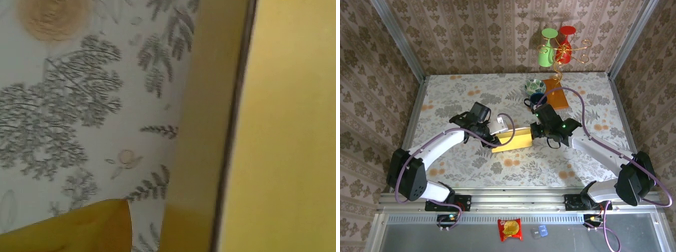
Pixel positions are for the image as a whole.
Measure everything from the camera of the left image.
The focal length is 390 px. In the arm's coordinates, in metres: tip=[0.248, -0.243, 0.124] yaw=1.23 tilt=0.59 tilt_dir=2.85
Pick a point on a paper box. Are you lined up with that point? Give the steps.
Paper box: pixel (297, 83)
Spot straight below the gripper: (226, 216)
Offset right in the picture ≈ 0.013 m
Offset up in the picture ≈ 0.029 m
Picture right, in the arm's axes = (cos(yaw), sin(yaw)) = (cos(1.23), sin(1.23)) = (0.334, 0.942)
Picture up, in the arm's axes = (-sin(yaw), cos(yaw)) = (-0.942, 0.334)
Move = offset right * picture right + offset up * picture up = 0.013 * (0.334, 0.942) + 0.029 * (-0.942, 0.334) = (-0.023, 0.022) m
New position = tip + move = (0.248, -0.243) + (-0.023, 0.022) = (0.225, -0.221) m
Distance to move = sqrt((-0.023)^2 + 0.022^2) = 0.032 m
Lined up (within 0.02 m)? 0.032 >= 0.02, so no
